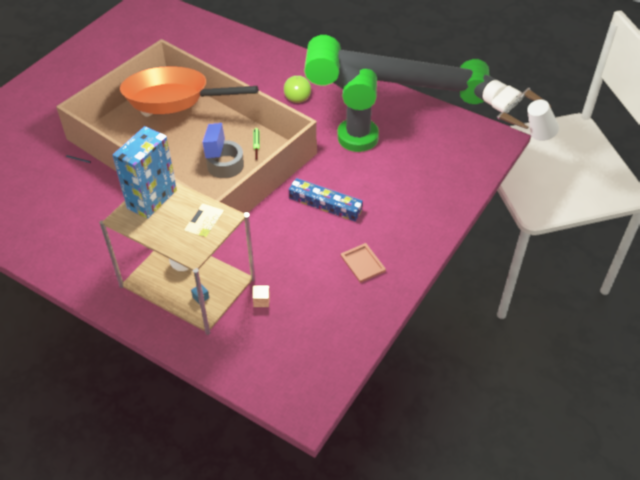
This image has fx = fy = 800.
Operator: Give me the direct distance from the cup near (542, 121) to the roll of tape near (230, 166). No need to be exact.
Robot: 0.8 m.
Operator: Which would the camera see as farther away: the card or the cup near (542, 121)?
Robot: The cup.
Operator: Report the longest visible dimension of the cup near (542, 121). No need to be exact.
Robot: 0.1 m.
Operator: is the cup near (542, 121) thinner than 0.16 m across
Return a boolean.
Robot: True
